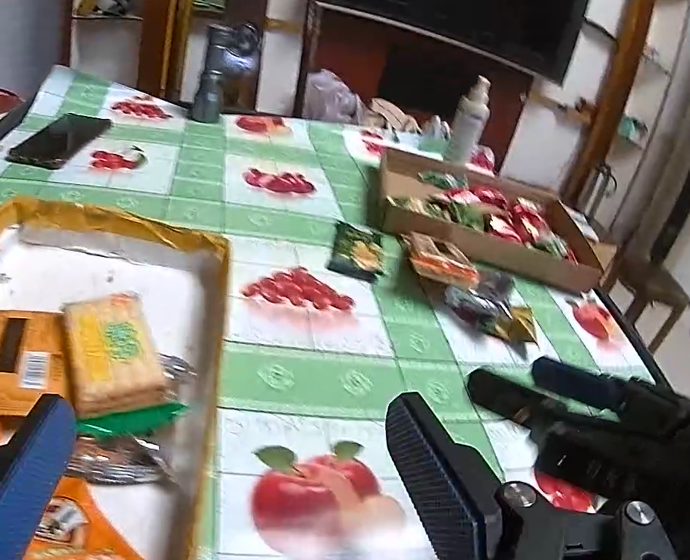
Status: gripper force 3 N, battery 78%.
Calculate the distance from the black phone near column 60, row 140 to the grey bottle near column 211, row 95. Answer in inches.
=> It comes to 9.7 inches.
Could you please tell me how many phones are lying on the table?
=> One
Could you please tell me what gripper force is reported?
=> 3 N
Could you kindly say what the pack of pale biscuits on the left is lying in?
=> A tray with a yellow rim
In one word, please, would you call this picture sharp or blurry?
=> Blurry
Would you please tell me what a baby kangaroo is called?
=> A joey
